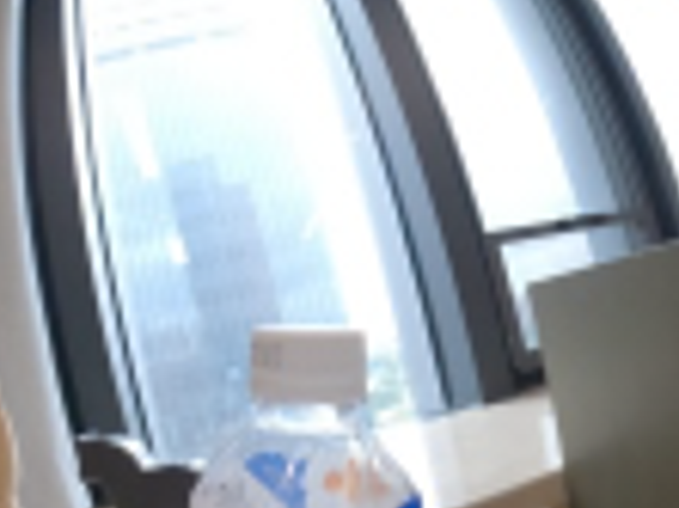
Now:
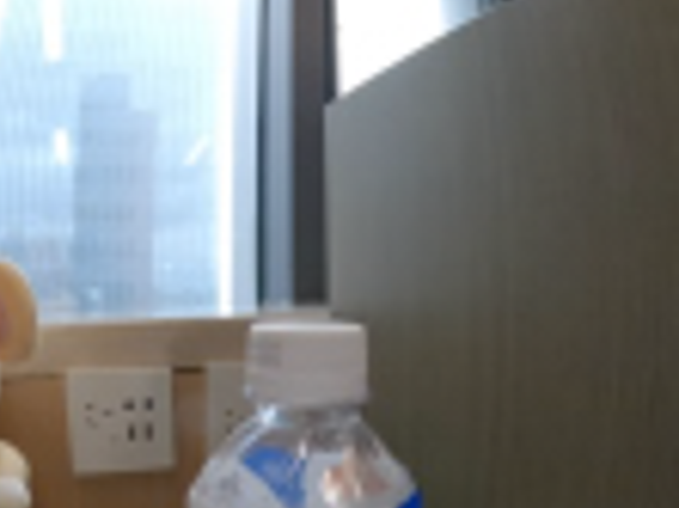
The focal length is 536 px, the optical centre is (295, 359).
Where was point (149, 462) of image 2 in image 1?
out of view
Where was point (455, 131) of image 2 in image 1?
[671, 338]
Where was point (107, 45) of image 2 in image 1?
[233, 183]
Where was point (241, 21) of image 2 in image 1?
[350, 124]
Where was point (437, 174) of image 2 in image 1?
[658, 370]
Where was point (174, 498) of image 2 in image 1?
out of view
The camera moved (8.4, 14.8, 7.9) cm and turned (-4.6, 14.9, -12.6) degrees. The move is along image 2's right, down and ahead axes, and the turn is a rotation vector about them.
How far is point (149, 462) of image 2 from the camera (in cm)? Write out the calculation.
Match in image 1: out of view, so can't triangulate
Depth ≈ 43.1 cm
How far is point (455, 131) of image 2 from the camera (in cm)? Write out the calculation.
Match in image 1: (671, 338)
Lens distortion: too large to triangulate
Depth ≈ 29.8 cm
